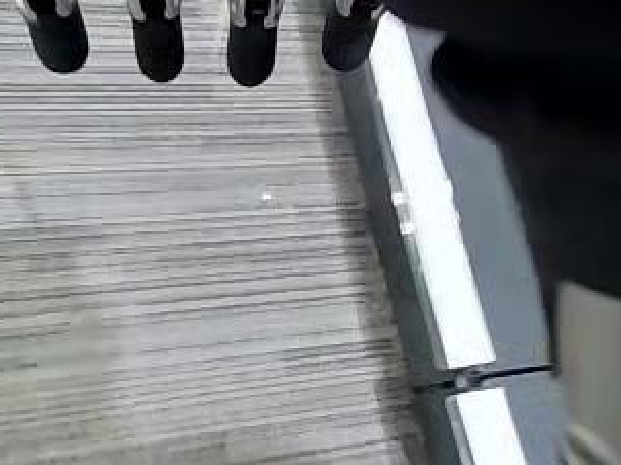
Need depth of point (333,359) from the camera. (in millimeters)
653 mm.
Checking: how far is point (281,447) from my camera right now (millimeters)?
605 mm.
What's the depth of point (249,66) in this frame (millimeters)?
187 mm.
